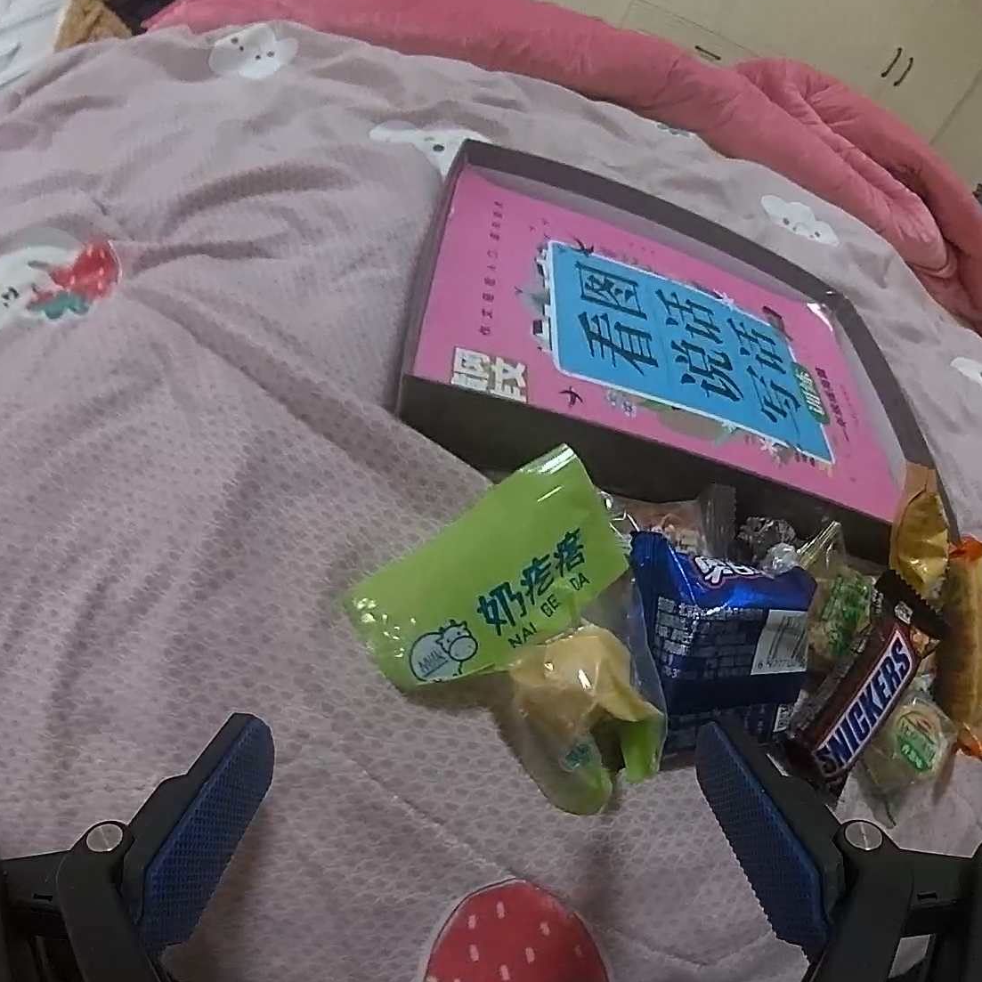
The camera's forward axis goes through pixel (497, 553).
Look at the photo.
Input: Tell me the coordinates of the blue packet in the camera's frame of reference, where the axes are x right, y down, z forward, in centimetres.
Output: (6.6, 1.8, 14.4)
